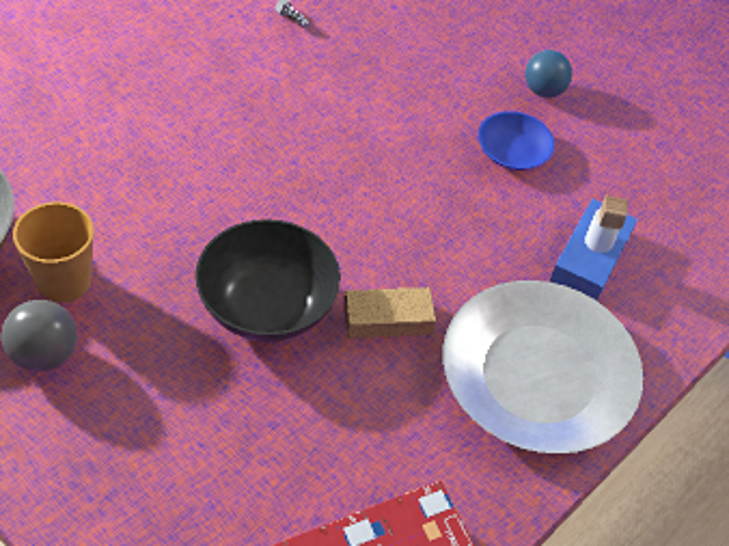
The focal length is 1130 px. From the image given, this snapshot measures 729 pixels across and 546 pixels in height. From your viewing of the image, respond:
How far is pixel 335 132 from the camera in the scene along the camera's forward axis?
1297 millimetres

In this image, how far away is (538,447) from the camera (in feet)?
3.433

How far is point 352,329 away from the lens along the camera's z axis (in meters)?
1.116

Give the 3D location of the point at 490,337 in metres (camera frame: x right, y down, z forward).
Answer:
(0.129, 0.066, 1.138)

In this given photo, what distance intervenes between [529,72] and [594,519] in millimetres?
928

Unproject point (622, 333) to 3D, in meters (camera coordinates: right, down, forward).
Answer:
(0.264, 0.062, 1.134)

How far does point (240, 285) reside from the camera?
1150mm

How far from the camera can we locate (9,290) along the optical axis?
3.707 feet

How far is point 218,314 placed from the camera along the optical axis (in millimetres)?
1108

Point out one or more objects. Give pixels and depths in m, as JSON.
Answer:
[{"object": "plate", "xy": [542, 367], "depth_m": 1.123}, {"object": "box", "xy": [389, 311], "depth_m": 1.122}, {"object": "block", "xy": [587, 262], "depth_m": 1.177}]

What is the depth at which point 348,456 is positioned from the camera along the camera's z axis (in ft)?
3.446

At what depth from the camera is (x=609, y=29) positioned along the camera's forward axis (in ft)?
4.766
